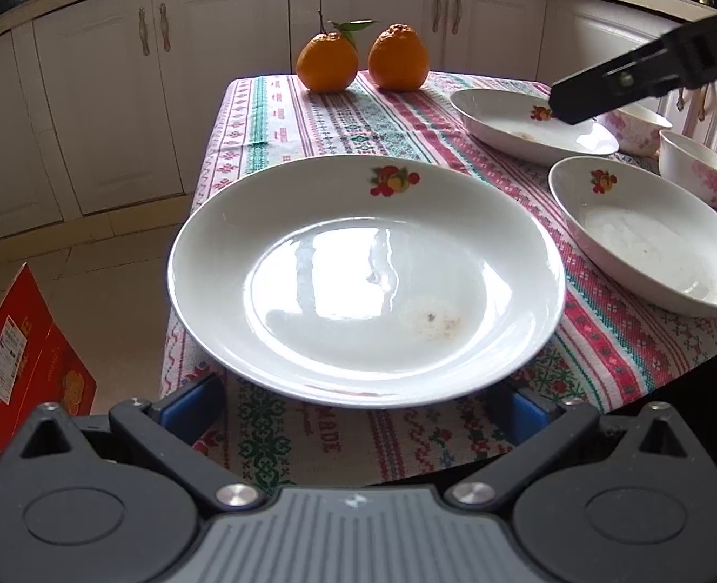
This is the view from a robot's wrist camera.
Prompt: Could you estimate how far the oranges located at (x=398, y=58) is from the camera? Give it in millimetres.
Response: Roughly 448 mm from the viewpoint.

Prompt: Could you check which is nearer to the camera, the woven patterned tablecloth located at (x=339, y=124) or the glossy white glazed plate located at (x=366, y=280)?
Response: Looks like the glossy white glazed plate.

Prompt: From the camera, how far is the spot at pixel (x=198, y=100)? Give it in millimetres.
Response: About 992 mm.

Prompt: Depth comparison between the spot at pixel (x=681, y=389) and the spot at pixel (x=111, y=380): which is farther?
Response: The spot at pixel (x=111, y=380) is more distant.

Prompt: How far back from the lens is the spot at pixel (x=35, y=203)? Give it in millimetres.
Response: Roughly 1003 mm from the viewpoint.

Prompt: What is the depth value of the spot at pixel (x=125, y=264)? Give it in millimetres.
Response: Roughly 1103 mm from the viewpoint.

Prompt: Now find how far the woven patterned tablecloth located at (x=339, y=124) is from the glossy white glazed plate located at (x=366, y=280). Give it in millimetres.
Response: roughly 248 mm

